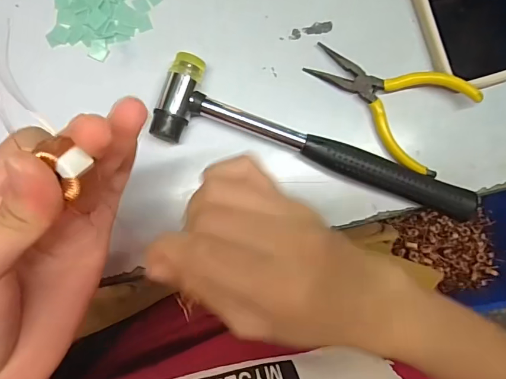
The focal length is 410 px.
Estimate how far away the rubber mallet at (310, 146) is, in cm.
29.3
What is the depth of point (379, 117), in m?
0.292
